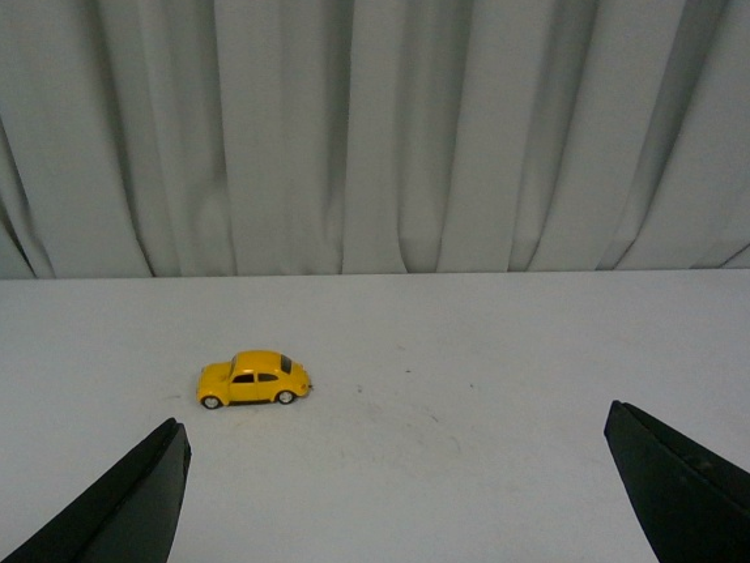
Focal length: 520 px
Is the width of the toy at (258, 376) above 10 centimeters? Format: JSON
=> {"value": false}
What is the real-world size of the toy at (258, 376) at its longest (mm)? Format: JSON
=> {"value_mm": 102}
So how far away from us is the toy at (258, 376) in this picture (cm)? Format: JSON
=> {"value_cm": 48}
